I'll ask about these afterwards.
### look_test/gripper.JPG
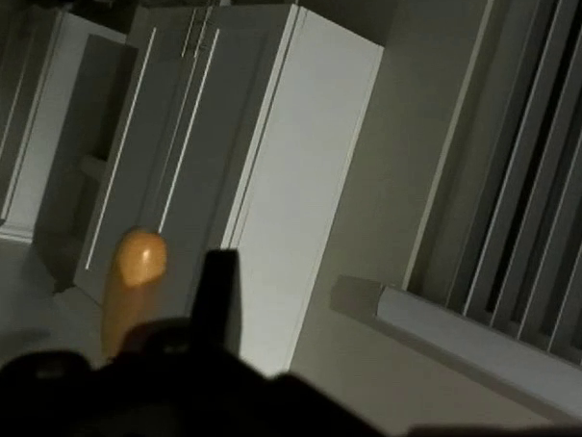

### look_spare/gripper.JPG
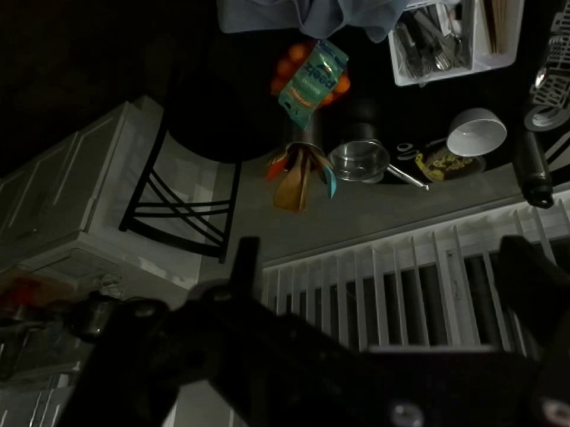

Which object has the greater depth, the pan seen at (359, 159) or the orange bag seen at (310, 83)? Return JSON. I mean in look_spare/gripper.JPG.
{"answer": "pan"}
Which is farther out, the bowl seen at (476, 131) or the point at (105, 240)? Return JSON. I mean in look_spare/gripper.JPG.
{"answer": "point at (105, 240)"}
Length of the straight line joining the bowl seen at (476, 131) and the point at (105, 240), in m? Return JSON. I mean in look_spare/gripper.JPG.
{"answer_m": 1.52}
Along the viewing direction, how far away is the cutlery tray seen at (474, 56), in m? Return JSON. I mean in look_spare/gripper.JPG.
{"answer_m": 1.04}
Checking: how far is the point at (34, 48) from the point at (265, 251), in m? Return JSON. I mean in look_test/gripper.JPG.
{"answer_m": 1.94}
